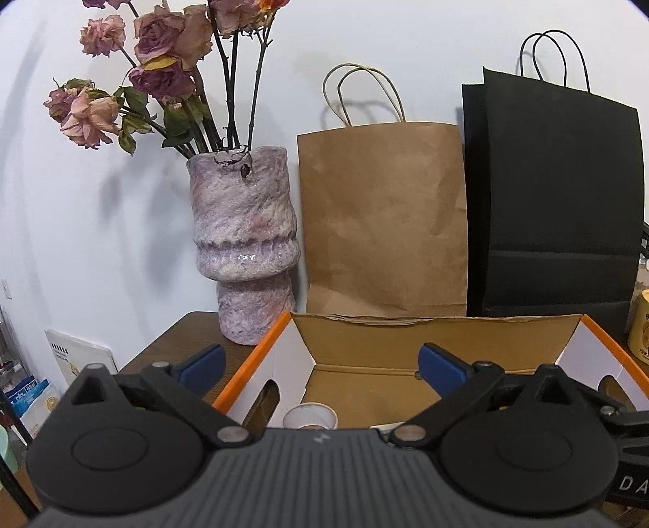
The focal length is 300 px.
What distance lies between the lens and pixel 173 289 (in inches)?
20.28

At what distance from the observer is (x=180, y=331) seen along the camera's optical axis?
1.362 feet

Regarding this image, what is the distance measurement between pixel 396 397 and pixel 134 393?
9.64 inches

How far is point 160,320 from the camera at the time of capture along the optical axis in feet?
1.80

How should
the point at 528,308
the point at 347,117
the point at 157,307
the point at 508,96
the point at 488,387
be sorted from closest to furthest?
the point at 488,387 < the point at 508,96 < the point at 528,308 < the point at 347,117 < the point at 157,307

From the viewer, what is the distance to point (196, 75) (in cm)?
22.7

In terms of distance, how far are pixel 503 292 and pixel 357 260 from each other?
0.18 meters

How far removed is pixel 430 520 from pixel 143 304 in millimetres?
643

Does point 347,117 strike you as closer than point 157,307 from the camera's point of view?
Yes

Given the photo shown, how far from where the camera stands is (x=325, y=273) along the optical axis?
388 millimetres

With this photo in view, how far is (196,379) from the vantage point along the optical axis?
10.7cm

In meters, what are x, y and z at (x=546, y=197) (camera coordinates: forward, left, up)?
(0.253, -0.240, 0.079)

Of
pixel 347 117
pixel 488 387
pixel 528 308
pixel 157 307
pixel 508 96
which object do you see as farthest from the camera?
pixel 157 307

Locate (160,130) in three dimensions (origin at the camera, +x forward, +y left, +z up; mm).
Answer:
(289, 190, 164)

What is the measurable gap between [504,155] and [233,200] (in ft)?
0.95

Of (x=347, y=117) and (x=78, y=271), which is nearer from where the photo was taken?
(x=347, y=117)

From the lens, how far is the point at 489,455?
0.05 metres

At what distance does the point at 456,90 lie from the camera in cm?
32.7

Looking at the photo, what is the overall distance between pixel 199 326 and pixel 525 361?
0.44 metres

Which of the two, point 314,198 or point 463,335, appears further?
point 314,198

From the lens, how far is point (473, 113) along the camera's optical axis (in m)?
0.28

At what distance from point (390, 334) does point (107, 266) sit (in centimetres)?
59.6

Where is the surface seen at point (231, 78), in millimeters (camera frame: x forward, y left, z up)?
(245, 91, 190)
